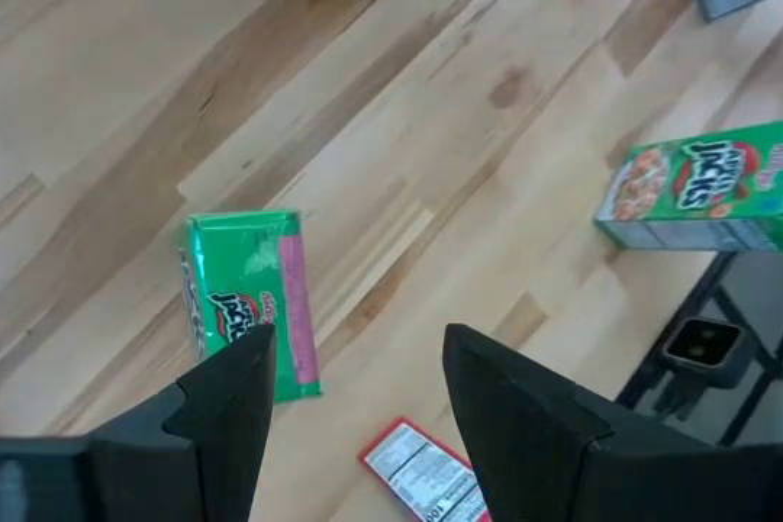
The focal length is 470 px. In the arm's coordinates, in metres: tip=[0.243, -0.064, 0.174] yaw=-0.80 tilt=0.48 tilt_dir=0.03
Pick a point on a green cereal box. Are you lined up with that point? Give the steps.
Green cereal box: pixel (695, 193)
Spot straight below the gripper: (294, 319)
Offset right in the image ≈ 0.293 m
Offset up in the image ≈ 0.067 m
Image right, in the arm's axes = (cos(yaw), sin(yaw)) = (cos(-0.80), sin(-0.80)) = (0.697, -0.717)
Image up, in the arm's axes = (-sin(yaw), cos(yaw)) = (0.717, 0.697)
Move = offset right × image right + offset up × image up = 0.293 × (0.697, -0.717) + 0.067 × (0.717, 0.697) = (0.252, -0.163) m
New position = tip + move = (0.243, -0.064) + (0.252, -0.163) = (0.495, -0.227) m
Distance to move = √(0.252² + (-0.163)²) = 0.300 m
Lined up (within 0.02 m)? 0.300 ≥ 0.02, so no
